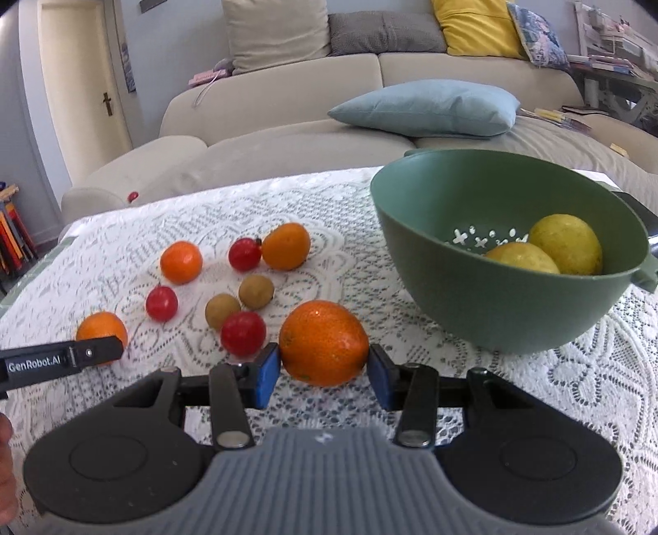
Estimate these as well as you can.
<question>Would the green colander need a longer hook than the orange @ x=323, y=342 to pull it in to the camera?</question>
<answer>Yes.</answer>
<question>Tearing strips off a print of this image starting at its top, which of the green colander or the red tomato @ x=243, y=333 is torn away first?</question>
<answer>The green colander.</answer>
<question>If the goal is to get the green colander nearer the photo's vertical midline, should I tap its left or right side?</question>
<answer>Right.</answer>
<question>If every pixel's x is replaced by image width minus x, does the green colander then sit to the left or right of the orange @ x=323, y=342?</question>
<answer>Left.</answer>
